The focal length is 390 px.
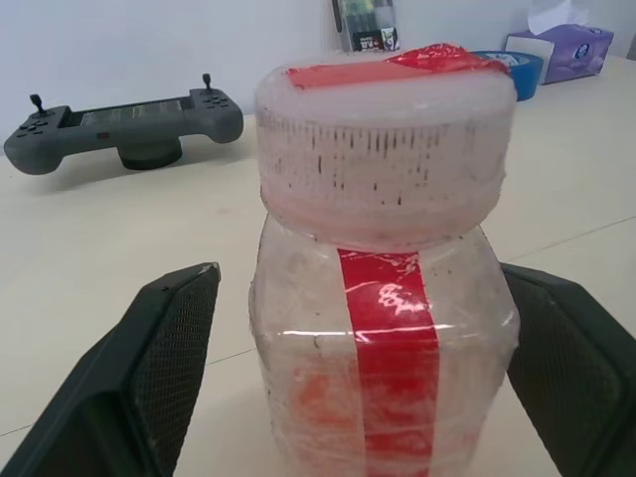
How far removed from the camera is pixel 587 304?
7.1cm

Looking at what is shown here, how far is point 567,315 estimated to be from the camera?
0.07 metres

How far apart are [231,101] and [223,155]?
58 millimetres

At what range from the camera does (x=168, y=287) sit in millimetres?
77

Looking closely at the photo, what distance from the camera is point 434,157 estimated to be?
6.0 cm

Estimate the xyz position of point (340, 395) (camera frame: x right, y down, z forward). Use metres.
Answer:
(0.004, 0.029, 0.072)

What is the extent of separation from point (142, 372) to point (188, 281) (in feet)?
0.08

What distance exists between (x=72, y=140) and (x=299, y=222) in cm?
37.1

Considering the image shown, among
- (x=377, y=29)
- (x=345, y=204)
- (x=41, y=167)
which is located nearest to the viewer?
(x=345, y=204)

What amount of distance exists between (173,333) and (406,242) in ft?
0.15

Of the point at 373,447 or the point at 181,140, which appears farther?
the point at 181,140

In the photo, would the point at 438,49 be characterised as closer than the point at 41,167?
Yes

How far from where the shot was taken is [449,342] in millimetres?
66

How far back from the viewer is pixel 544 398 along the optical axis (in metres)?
0.07

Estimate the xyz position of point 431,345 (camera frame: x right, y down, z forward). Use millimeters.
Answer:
(19, 17, 65)

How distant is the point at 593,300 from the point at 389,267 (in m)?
0.04

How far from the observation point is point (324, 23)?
52.5cm

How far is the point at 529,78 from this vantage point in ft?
1.72

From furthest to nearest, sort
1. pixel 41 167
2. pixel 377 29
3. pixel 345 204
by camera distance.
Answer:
pixel 377 29 > pixel 41 167 > pixel 345 204

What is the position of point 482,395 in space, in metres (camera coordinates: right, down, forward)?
(0.030, 0.029, 0.073)

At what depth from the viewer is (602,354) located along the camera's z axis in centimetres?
6.1

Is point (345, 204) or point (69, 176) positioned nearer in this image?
point (345, 204)
